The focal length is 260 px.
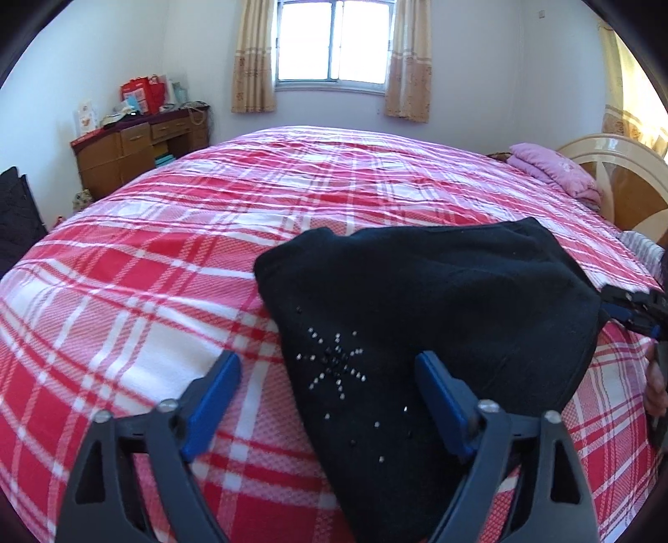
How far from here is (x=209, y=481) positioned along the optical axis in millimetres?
68

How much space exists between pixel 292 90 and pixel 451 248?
2253 millimetres

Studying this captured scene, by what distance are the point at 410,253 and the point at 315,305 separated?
0.212ft

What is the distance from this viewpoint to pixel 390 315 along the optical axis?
116mm

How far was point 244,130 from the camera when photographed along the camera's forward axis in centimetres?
190.3

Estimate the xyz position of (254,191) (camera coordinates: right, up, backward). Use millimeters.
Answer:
(-88, 114, -292)

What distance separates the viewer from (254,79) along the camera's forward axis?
153.2 cm

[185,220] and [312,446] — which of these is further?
[185,220]

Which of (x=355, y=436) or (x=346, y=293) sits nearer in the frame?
(x=355, y=436)

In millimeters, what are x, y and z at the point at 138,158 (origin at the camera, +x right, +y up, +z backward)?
(-1178, 798, -1139)

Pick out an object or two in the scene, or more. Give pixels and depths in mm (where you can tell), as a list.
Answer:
- brown desk (134, 150): 1078 mm
- folded pink quilt (555, 171)
- wooden headboard (626, 184)

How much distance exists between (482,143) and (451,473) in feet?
8.208

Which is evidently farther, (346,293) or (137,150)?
(137,150)

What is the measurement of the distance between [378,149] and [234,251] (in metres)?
0.614

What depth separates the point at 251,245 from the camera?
187 mm

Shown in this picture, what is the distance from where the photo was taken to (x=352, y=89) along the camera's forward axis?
5.402 feet

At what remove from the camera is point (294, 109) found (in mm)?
1788

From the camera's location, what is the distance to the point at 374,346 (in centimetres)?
10.8
